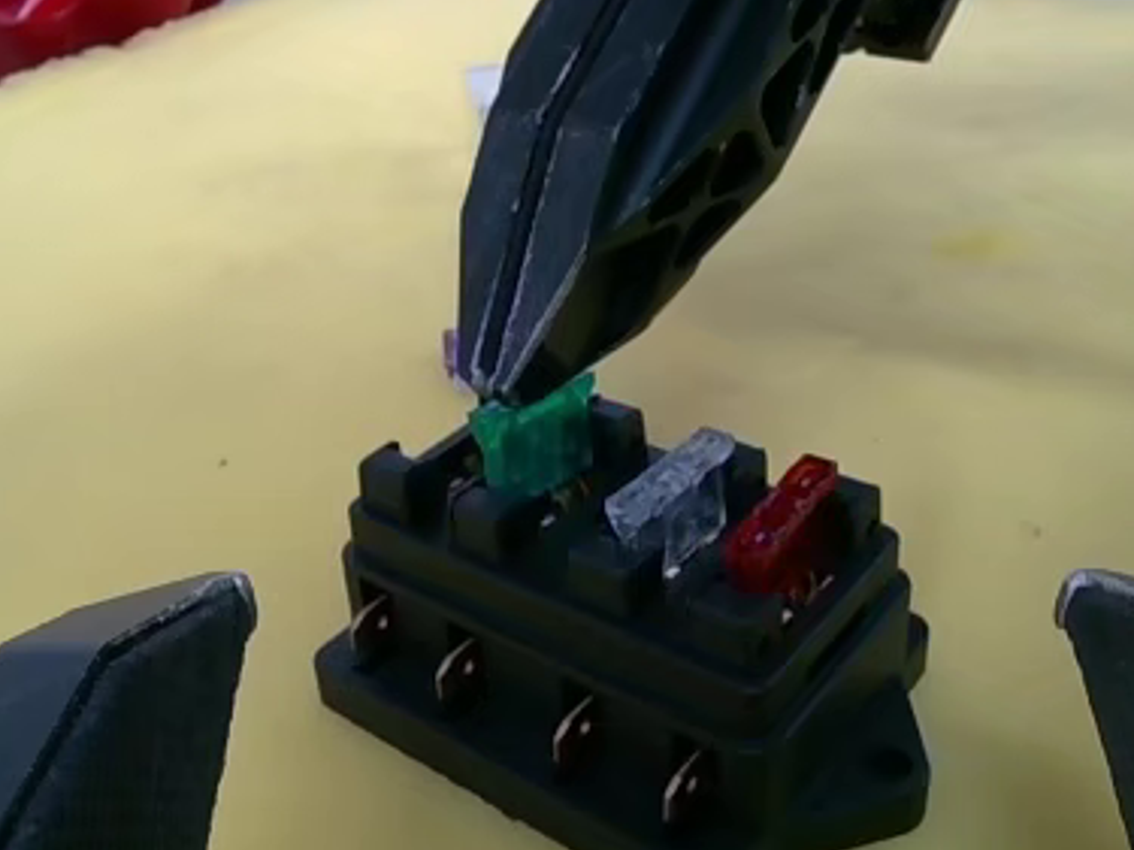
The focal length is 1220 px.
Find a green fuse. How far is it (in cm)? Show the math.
Location: (536, 437)
Endpoints: (483, 459), (587, 427)
Size in pixels = sqrt((587 - 483)^2 + (459 - 427)^2) = 109 px
Real size ≈ 1.3 cm
Distance from the camera = focal length * real size / size in pixels = 1220 * 1.3 / 109 = 14.6 cm
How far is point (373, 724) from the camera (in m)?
0.155
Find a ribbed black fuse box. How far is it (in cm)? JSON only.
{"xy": [624, 651], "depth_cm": 13.0}
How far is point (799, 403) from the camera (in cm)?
21.4
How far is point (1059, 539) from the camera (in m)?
0.177
